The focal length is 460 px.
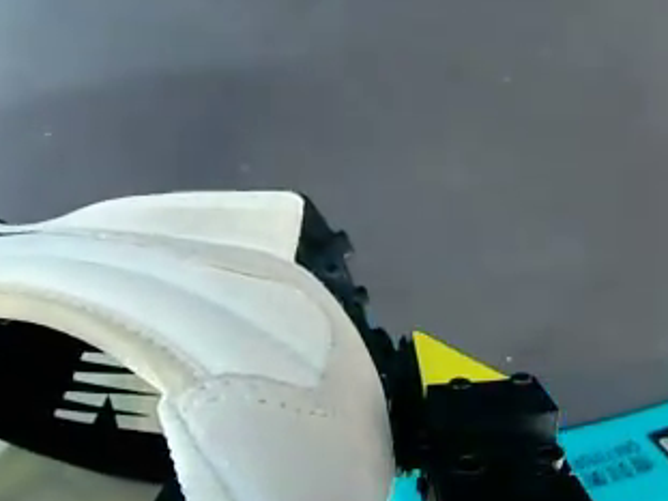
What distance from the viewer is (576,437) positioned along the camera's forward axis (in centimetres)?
35.2

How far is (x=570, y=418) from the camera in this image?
0.36 m

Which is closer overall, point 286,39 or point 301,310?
point 301,310

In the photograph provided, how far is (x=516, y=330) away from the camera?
0.35 m

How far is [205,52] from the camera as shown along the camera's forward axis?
32.5cm

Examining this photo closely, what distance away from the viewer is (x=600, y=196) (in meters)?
0.32

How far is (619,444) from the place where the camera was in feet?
1.06

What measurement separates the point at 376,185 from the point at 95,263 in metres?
0.27

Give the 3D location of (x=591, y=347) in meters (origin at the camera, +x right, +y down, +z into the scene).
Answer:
(0.221, 0.095, 0.349)

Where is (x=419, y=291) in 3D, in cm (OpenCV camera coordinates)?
(6.6, 3.3, 34.8)

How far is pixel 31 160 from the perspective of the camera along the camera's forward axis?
1.169 ft

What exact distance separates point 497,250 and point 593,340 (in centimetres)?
13.0

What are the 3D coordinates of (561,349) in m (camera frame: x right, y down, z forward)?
(0.191, 0.093, 0.351)

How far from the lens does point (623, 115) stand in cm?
30.7

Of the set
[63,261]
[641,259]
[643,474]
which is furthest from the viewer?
[641,259]

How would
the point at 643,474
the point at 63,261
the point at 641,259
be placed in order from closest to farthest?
the point at 63,261, the point at 643,474, the point at 641,259

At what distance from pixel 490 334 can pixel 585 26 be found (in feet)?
0.87

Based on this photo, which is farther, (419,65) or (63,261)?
(419,65)

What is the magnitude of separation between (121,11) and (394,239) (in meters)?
0.30

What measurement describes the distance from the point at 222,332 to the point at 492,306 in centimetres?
30.9

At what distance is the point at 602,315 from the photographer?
1.123 feet

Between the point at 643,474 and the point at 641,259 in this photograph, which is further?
the point at 641,259
